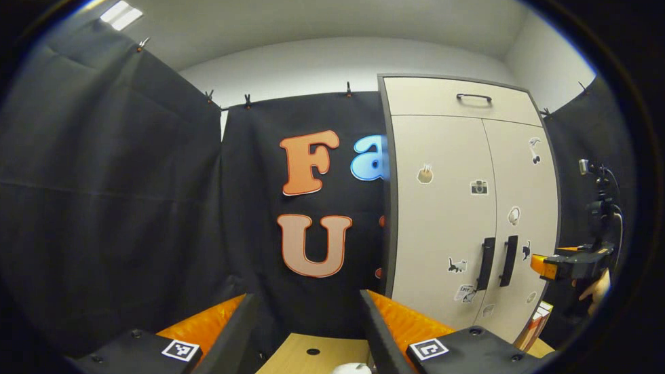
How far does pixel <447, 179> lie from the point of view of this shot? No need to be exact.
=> 46 cm
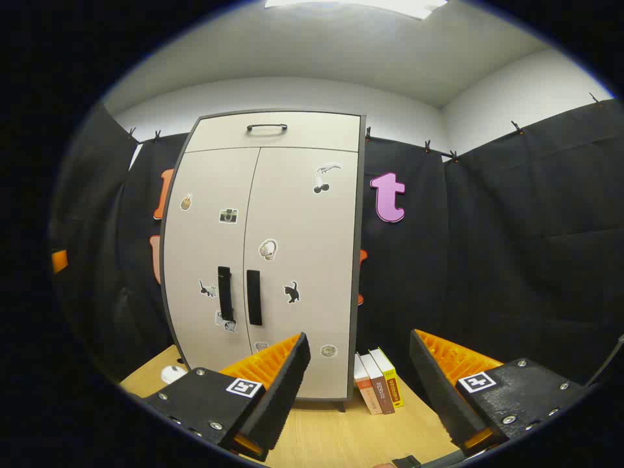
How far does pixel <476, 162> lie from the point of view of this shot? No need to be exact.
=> 91 cm
